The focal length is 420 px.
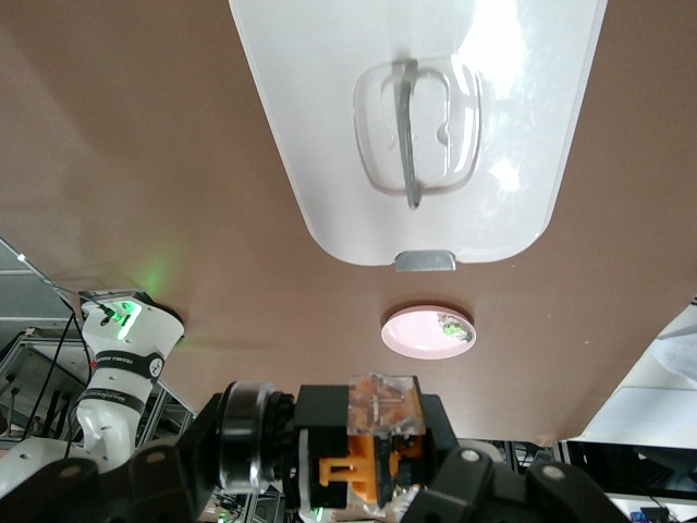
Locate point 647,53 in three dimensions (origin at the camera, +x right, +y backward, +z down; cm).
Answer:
(29.3, -41.5, -21.0)

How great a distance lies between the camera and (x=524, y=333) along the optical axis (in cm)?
83.1

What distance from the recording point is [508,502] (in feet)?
0.335

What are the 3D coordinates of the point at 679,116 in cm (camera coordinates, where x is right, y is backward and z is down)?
(35.9, -46.0, -16.5)

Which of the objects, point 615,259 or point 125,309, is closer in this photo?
point 615,259

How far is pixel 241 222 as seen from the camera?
0.666 m

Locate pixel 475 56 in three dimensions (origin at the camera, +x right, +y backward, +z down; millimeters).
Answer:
(84, -286, -143)

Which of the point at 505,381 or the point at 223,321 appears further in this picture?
the point at 505,381

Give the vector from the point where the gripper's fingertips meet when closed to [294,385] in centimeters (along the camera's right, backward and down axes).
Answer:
(-14.6, -98.6, 26.2)

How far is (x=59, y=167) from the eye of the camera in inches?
24.21

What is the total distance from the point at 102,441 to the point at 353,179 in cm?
70.6

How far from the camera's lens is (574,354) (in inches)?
34.43

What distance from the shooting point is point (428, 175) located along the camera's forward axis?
1.212 ft

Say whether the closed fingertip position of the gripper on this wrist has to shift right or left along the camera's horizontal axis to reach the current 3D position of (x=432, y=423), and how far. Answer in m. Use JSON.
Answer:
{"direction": "right", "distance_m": 0.036}

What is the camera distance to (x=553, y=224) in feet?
1.976

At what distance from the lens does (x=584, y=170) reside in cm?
52.6

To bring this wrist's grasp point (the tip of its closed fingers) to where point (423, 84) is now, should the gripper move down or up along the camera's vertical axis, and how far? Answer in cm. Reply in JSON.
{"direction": "up", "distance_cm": 19.4}

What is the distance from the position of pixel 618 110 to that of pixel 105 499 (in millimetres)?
554

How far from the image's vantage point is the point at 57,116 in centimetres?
54.5

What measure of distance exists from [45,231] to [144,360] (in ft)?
0.980

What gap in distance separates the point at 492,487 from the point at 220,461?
0.251 feet

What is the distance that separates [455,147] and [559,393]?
2.947 feet

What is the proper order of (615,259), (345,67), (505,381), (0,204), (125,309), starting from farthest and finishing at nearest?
(505,381), (125,309), (0,204), (615,259), (345,67)

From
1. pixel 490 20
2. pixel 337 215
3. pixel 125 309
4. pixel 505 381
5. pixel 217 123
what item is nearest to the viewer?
pixel 490 20

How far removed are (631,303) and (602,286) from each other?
79 millimetres

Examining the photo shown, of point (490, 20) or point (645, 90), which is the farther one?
point (645, 90)

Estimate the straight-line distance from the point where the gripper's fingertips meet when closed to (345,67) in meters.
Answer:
0.247
